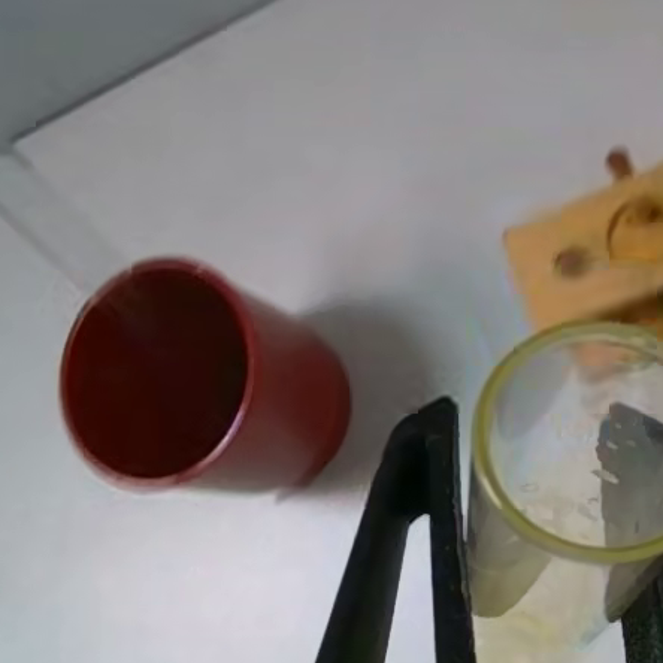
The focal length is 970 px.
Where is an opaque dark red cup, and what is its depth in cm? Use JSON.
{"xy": [203, 381], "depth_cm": 40.4}
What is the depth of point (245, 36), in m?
0.45
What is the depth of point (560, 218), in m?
0.30
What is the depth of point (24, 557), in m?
0.46
